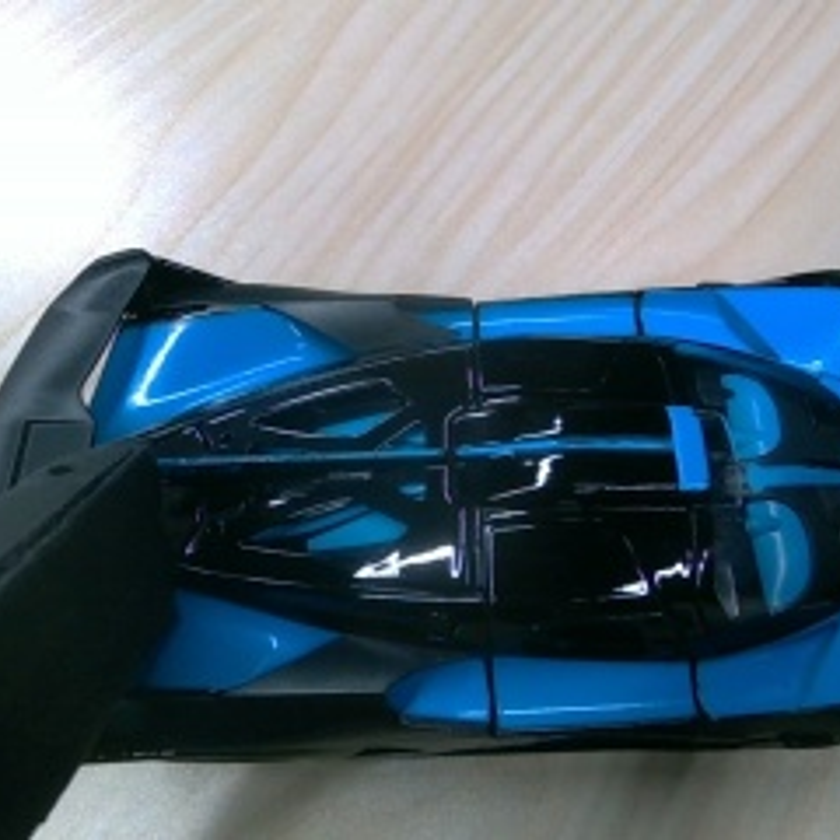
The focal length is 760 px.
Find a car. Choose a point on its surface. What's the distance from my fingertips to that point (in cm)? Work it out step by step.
Where the fingertips would meet: at (516, 471), depth: about 11.4 cm
Car: at (526, 505), depth: about 9.3 cm
Ahead = object depth - fingertip depth = 9.3 - 11.4 = -2.1 cm
Right of the fingertips: about 0.0 cm
Down from the fingertips: about 0.3 cm
Distance = sqrt(ahead^2 + right^2 + down^2) = sqrt((-2.1)^2 + 0.0^2 + 0.3^2) = 2.1 cm
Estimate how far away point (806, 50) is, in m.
0.176
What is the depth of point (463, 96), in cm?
17.1
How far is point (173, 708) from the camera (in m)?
0.080
